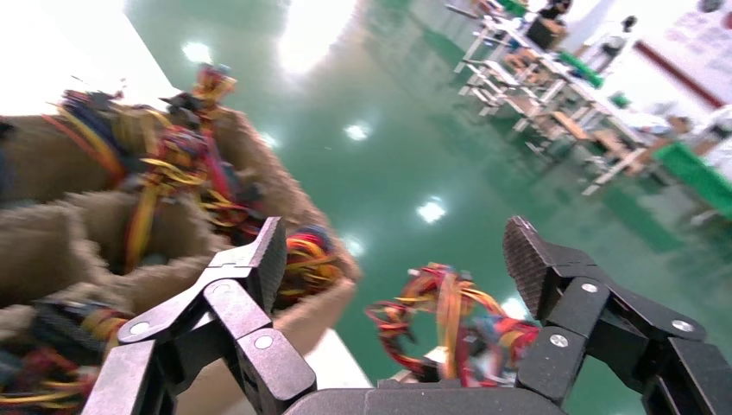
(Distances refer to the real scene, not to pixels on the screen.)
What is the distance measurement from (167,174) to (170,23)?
2.27 metres

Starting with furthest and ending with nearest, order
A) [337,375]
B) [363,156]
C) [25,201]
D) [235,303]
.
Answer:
1. [363,156]
2. [337,375]
3. [25,201]
4. [235,303]

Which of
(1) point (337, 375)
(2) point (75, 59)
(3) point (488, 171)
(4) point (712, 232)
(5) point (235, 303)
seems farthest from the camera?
(4) point (712, 232)

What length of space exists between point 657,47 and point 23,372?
7.50 meters

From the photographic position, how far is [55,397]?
22.2 cm

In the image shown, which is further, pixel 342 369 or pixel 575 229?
pixel 575 229

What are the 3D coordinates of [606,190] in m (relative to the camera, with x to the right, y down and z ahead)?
(2.678, -0.239, 4.207)

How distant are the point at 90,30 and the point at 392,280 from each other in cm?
146.5

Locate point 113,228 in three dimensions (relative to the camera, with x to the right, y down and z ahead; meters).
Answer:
(-0.232, 0.015, 0.340)

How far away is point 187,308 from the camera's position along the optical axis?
0.10 metres

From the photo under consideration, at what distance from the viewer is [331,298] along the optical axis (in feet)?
1.13

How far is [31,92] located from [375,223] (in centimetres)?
156.0

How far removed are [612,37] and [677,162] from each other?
206.2 centimetres

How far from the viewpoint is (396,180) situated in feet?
7.83

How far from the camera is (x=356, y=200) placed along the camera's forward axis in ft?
6.80

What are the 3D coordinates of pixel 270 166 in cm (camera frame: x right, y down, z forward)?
(-10.7, -5.0, 41.1)

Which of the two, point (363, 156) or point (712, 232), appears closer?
point (363, 156)

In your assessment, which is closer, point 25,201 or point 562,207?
point 25,201

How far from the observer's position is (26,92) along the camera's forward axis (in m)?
0.61

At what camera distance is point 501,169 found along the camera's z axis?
327.0 centimetres

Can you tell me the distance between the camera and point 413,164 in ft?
8.57

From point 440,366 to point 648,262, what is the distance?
4.13 m

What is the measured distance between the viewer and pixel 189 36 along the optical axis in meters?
2.13
